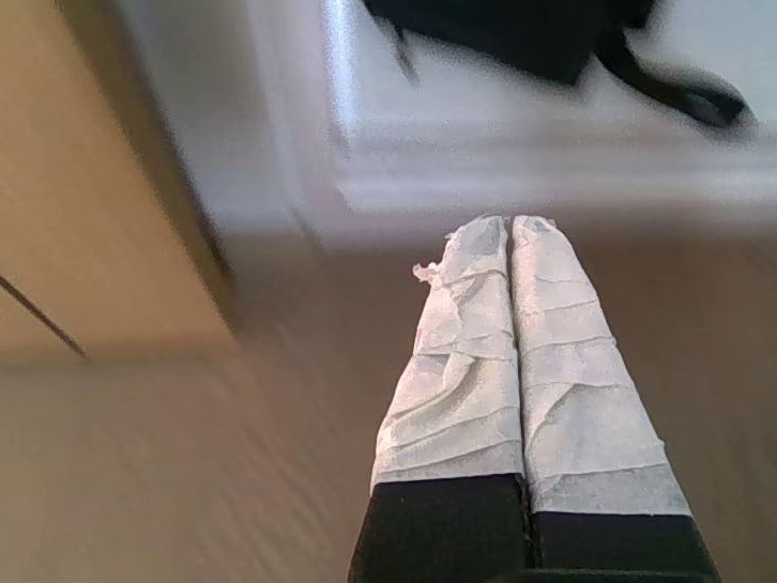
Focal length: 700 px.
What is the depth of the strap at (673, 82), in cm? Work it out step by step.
Actual span: about 18.8 cm
Opposite edges: (599, 43), (738, 117)
Span in the image = sqrt((738 - 599)^2 + (117 - 43)^2) = 157 px
Depth = focal length * actual span / span in the image = 700 * 18.8 / 157 = 83.8 cm
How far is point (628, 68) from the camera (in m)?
0.848
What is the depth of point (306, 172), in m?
0.690
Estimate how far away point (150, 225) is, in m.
0.516
